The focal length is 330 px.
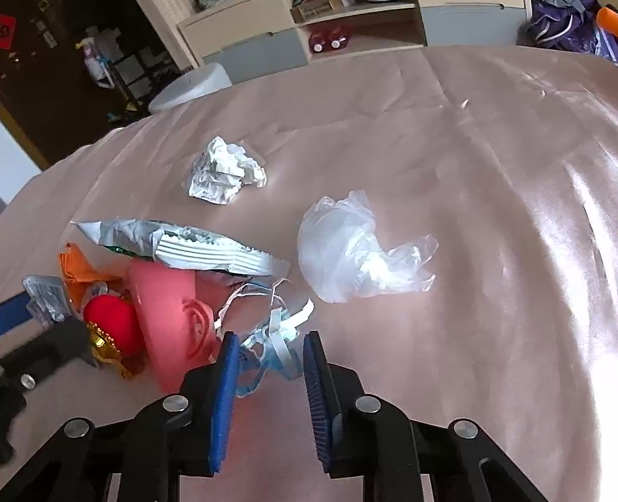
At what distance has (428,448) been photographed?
65 mm

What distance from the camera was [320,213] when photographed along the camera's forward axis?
134 mm

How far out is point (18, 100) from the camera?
1.234 meters

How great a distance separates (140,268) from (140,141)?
0.921 feet

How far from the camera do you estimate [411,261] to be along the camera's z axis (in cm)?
12.3

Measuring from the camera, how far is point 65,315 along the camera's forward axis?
0.414 feet

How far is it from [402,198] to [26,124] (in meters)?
2.103

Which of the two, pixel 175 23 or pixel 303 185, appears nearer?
pixel 303 185

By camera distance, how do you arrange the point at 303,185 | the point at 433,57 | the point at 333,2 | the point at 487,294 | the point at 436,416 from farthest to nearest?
the point at 333,2 → the point at 433,57 → the point at 303,185 → the point at 487,294 → the point at 436,416

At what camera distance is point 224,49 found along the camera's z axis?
1.184m

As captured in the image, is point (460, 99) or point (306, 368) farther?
point (460, 99)

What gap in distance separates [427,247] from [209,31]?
142.7 cm

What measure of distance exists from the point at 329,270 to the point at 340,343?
0.030 meters

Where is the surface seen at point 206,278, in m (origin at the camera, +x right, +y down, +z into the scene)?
(-0.052, 0.014, 0.161)

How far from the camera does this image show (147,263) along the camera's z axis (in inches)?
5.33

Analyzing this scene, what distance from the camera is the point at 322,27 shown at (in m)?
1.173

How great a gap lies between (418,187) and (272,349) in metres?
0.113

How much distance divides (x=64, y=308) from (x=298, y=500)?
0.136 metres

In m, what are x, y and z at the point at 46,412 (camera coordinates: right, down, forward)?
(-0.160, 0.101, 0.136)

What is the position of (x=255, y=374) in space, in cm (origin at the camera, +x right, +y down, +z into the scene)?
(-2.0, 4.7, 11.7)

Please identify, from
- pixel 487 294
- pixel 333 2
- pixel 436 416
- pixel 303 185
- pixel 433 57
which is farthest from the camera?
pixel 333 2

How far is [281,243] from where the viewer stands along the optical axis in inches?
6.66

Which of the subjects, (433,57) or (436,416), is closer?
(436,416)
